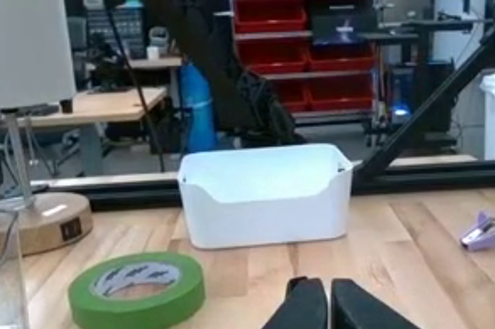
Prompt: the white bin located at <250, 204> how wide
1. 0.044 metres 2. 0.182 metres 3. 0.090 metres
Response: 2

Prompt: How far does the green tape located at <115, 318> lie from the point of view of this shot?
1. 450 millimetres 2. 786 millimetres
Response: 1

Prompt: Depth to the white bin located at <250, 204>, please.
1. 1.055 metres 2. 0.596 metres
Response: 2

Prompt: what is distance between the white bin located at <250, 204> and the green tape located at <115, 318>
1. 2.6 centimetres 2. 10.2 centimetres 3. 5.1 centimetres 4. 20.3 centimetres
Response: 4

